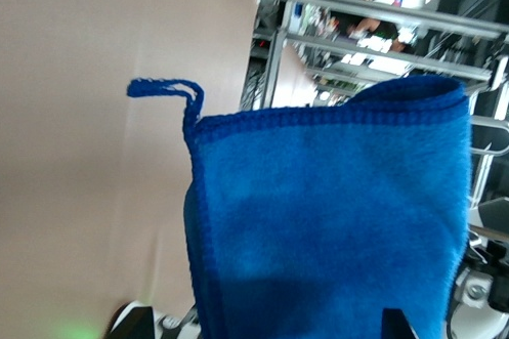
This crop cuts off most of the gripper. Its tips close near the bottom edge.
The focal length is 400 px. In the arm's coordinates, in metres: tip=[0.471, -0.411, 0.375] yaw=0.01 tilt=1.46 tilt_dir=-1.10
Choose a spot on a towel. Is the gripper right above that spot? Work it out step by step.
Towel: pixel (327, 213)
Where the gripper would land: (268, 332)
Offset right in the image ~ 0.051 m
Offset up in the image ~ 0.017 m
Image right, in the arm's axes = (cos(yaw), sin(yaw)) = (cos(0.01), sin(0.01)) = (1.000, 0.010)
Image up, in the arm's axes = (-sin(yaw), cos(yaw)) = (-0.010, 1.000)
Move = offset right * image right + offset up * image up = 0.051 * (1.000, 0.010) + 0.017 * (-0.010, 1.000) = (0.051, 0.018) m
Target = tip + move = (0.471, -0.411) + (0.051, 0.018) = (0.522, -0.393) m
Length of the move = sqrt(0.051**2 + 0.018**2) = 0.054 m
Lined up (within 0.02 m)? 0.054 >= 0.02, so no
